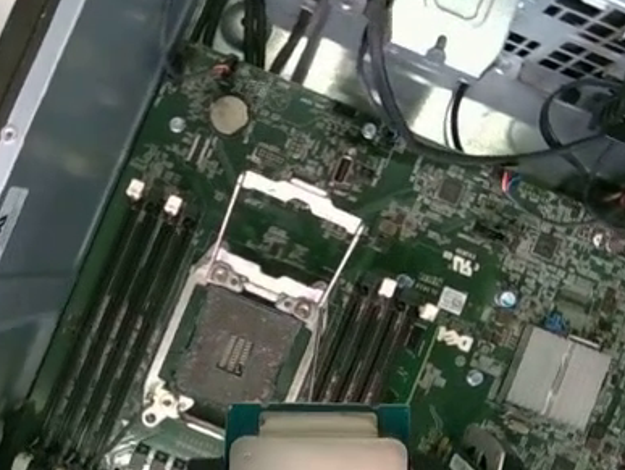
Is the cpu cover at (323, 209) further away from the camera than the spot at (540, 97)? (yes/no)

no

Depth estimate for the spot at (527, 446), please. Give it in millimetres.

I'd say 341mm.

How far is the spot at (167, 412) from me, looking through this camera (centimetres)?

I'd say 32.4cm.

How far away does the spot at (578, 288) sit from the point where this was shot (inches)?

Roughly 13.6in.

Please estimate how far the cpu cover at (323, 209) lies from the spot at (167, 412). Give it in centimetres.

My estimate is 13.3cm.

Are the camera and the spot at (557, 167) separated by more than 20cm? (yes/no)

yes

